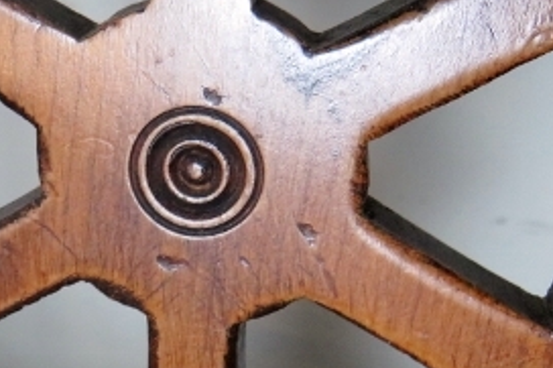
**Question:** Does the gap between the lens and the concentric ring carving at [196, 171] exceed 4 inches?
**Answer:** yep

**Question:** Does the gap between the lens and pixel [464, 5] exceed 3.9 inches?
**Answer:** yep

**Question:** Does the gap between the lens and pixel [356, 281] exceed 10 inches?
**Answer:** nope

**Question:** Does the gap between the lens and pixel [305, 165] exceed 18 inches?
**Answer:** nope

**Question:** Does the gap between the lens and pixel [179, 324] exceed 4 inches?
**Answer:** yep

